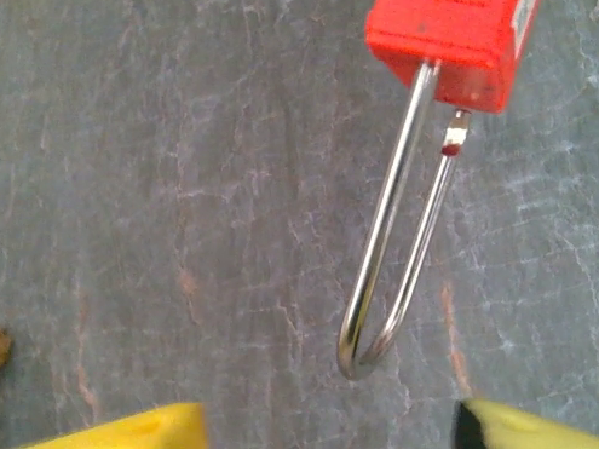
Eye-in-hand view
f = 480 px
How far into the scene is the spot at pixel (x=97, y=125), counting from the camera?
Around 39.3 cm.
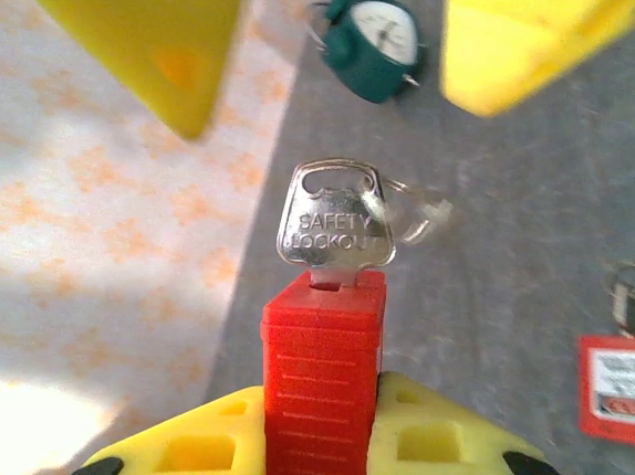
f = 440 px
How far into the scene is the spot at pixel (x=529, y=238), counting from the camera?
Around 27.1 cm.
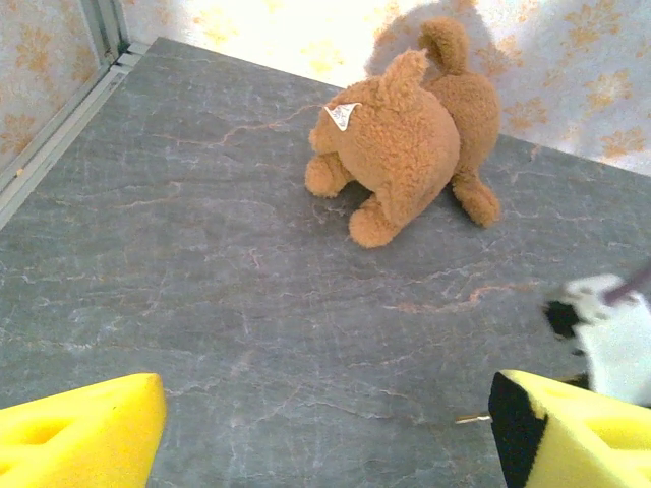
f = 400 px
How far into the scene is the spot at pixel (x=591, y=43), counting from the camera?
Around 45.3 cm.
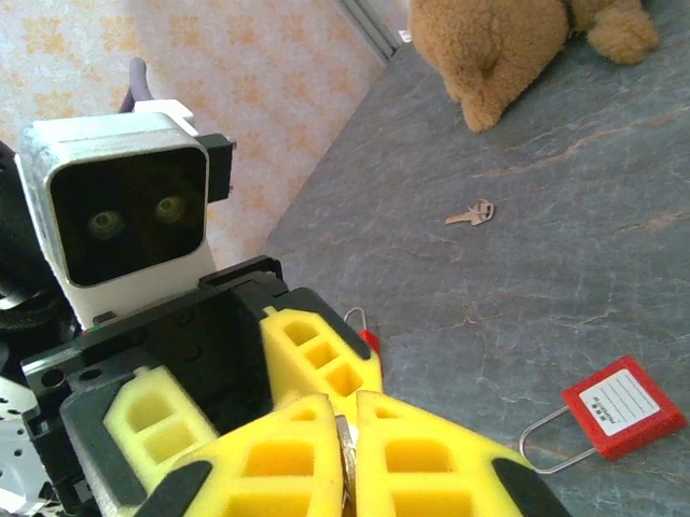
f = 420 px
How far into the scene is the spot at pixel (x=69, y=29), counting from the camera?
Around 57.8 cm.
